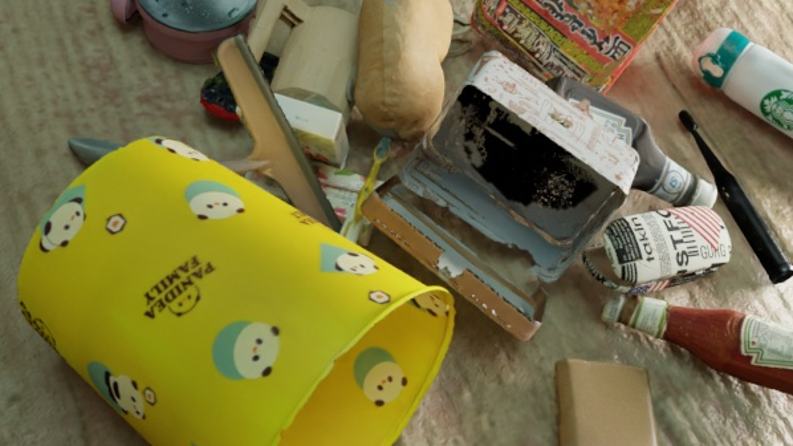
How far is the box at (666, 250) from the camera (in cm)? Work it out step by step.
Edges: (583, 262), (729, 234)
Real span parallel to the image plane ≈ 13.6 cm
Apparent span = sqrt((729 - 583)^2 + (262 - 234)^2) = 149 px
Focal length ≈ 1220 px
Depth = focal length * real span / apparent span = 1220 * 13.6 / 149 = 111.4 cm
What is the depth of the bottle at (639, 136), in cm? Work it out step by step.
Edges: (557, 76), (695, 205)
Real span parallel to the image plane ≈ 17.8 cm
Apparent span = sqrt((695 - 557)^2 + (205 - 76)^2) = 189 px
Depth = focal length * real span / apparent span = 1220 * 17.8 / 189 = 114.9 cm
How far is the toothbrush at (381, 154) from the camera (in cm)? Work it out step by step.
Edges: (384, 137), (354, 243)
Real span parallel to the image plane ≈ 9.5 cm
Apparent span = sqrt((384 - 354)^2 + (243 - 137)^2) = 110 px
Depth = focal length * real span / apparent span = 1220 * 9.5 / 110 = 105.4 cm
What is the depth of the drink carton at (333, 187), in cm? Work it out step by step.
Edges: (243, 173), (364, 245)
Real span parallel to the image plane ≈ 12.8 cm
Apparent span = sqrt((364 - 243)^2 + (245 - 173)^2) = 141 px
Depth = focal length * real span / apparent span = 1220 * 12.8 / 141 = 110.8 cm
